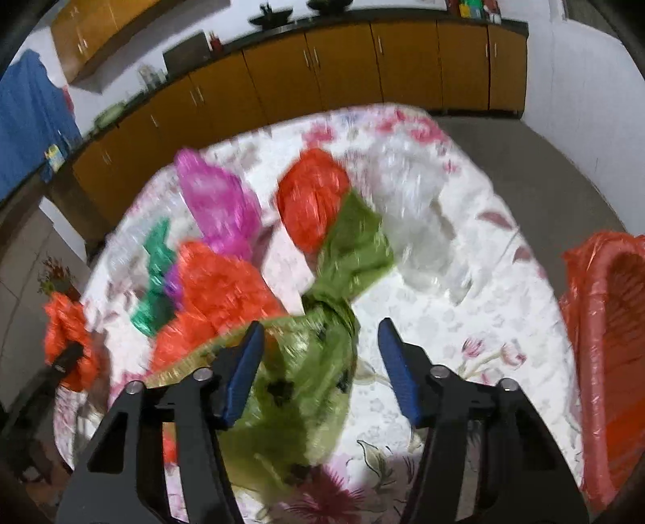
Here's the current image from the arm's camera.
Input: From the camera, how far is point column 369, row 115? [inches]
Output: about 12.9 inches
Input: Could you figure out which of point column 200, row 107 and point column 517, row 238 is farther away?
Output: point column 200, row 107
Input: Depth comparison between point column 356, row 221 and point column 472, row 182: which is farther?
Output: point column 472, row 182
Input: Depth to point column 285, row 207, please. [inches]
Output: about 7.1 inches
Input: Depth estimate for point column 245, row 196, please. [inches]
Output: about 7.4 inches
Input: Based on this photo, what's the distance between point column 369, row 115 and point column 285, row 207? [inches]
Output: about 10.0 inches
